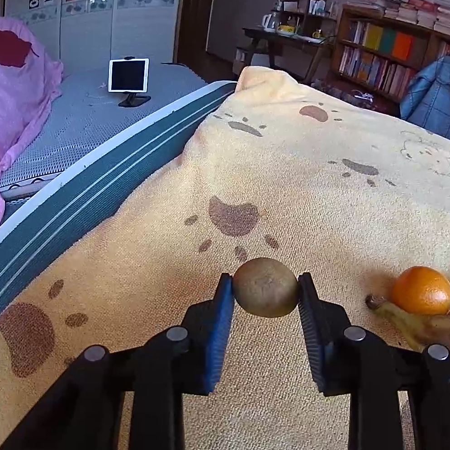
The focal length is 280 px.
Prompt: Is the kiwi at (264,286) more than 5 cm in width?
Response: No.

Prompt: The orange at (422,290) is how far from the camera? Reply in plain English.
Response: Estimated at 14.6 cm.

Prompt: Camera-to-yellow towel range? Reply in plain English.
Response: Close to 24.2 cm.

